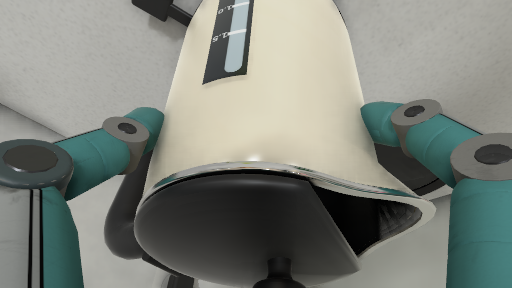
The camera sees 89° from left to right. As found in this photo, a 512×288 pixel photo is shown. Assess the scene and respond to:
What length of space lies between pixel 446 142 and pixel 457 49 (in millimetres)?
231

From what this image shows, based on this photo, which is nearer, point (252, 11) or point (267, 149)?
point (267, 149)

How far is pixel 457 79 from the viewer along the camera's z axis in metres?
0.282

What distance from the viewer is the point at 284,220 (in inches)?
3.81

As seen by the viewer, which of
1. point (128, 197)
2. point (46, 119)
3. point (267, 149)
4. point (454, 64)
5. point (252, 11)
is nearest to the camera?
point (267, 149)

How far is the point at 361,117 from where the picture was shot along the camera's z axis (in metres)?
0.136

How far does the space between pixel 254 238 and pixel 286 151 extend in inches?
1.49

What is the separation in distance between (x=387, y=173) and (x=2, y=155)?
13.5 centimetres

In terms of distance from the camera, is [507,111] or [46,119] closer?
[507,111]

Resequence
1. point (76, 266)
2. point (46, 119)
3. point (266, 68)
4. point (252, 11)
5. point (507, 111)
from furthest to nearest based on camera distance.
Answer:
point (46, 119) → point (507, 111) → point (252, 11) → point (266, 68) → point (76, 266)

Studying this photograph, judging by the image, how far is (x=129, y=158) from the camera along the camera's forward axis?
114mm

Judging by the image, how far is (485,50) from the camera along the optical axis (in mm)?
257

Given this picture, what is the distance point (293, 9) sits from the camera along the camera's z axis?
6.53 inches

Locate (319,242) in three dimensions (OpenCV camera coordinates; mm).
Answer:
(27, 42, 111)

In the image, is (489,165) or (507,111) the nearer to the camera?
(489,165)

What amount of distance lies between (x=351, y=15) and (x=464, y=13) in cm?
9.9

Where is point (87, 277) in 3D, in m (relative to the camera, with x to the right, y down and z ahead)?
(-0.209, 0.166, 0.326)

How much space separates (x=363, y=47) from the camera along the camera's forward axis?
26.1 centimetres

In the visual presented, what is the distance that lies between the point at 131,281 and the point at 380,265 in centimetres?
40.7

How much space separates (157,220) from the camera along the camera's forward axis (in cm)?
10.6

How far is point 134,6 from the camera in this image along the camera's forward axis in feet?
0.792

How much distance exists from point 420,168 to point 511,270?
1.193 feet

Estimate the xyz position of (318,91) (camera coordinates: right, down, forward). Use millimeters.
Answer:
(30, -25, 124)
